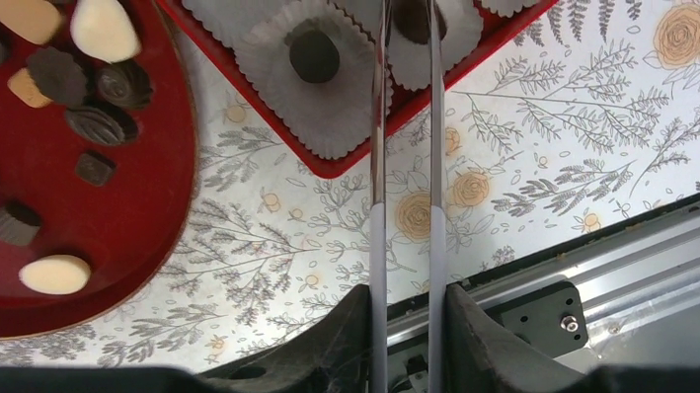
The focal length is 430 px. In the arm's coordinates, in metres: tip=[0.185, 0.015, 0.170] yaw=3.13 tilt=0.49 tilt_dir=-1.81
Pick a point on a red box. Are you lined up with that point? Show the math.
Red box: pixel (503, 29)
Going straight down, the gripper lands at: (381, 176)
Gap right in the picture ≈ 0.073 m
Gap up in the picture ≈ 0.093 m
Picture right, in the arm's axes = (cos(yaw), sin(yaw)) = (cos(3.13), sin(3.13)) = (-1.000, 0.012)
Picture up, in the arm's axes = (-sin(yaw), cos(yaw)) = (-0.012, -1.000)
Move = gap right × picture right + gap up × picture up = 0.073 × (-1.000, 0.012) + 0.093 × (-0.012, -1.000) = (-0.074, -0.092) m
Target = tip + move = (0.185, 0.015) + (-0.074, -0.092) = (0.111, -0.077) m
Length of the move = √((-0.074)² + (-0.092)²) = 0.118 m
Lined up (within 0.02 m)? 0.118 ≥ 0.02, so no
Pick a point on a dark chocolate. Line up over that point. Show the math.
Dark chocolate: pixel (124, 89)
Going straight down, the gripper lands at: (381, 176)
Gap right in the picture ≈ -0.146 m
Gap up in the picture ≈ 0.062 m
Picture right, in the arm's axes = (cos(yaw), sin(yaw)) = (cos(3.13), sin(3.13)) = (-1.000, 0.012)
Picture up, in the arm's axes = (-sin(yaw), cos(yaw)) = (-0.012, -1.000)
Move = gap right × picture right + gap up × picture up = -0.146 × (-1.000, 0.012) + 0.062 × (-0.012, -1.000) = (0.145, -0.064) m
Target = tip + move = (0.185, 0.015) + (0.145, -0.064) = (0.330, -0.049) m
Length of the move = √(0.145² + (-0.064)²) = 0.158 m
Lined up already (within 0.02 m)? 0.158 ≥ 0.02, so no
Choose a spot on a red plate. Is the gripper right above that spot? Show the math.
Red plate: pixel (111, 224)
Going straight down, the gripper lands at: (381, 176)
Gap right in the picture ≈ -0.185 m
Gap up in the picture ≈ -0.025 m
Picture right, in the arm's axes = (cos(yaw), sin(yaw)) = (cos(3.13), sin(3.13)) = (-1.000, 0.012)
Picture up, in the arm's axes = (-sin(yaw), cos(yaw)) = (-0.012, -1.000)
Move = gap right × picture right + gap up × picture up = -0.185 × (-1.000, 0.012) + (-0.025) × (-0.012, -1.000) = (0.185, 0.023) m
Target = tip + move = (0.185, 0.015) + (0.185, 0.023) = (0.370, 0.038) m
Length of the move = √(0.185² + 0.023²) = 0.186 m
Lined up (within 0.02 m)? 0.186 ≥ 0.02, so no
